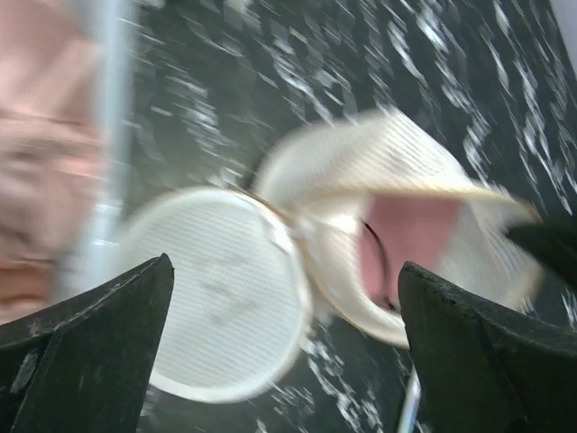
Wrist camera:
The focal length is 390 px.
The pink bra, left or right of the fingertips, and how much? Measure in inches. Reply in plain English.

Probably 4.8 inches to the left.

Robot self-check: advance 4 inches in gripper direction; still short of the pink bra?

no

